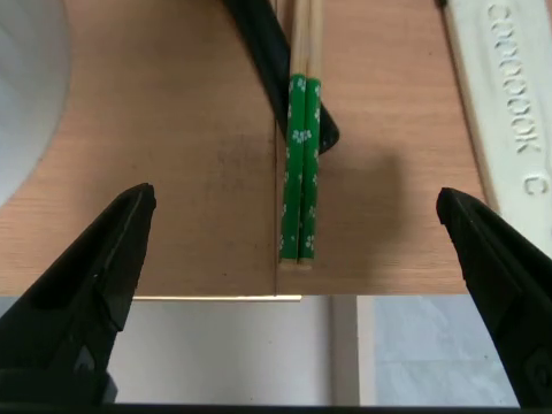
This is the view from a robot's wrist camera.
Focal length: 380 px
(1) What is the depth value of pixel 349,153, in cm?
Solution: 20.0
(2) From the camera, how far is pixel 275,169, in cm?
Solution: 19.3
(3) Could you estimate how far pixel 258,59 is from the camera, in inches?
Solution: 7.6
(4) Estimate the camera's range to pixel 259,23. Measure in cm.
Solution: 19.1
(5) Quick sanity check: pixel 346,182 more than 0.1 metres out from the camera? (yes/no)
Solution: yes
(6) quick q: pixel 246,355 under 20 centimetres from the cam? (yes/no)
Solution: no
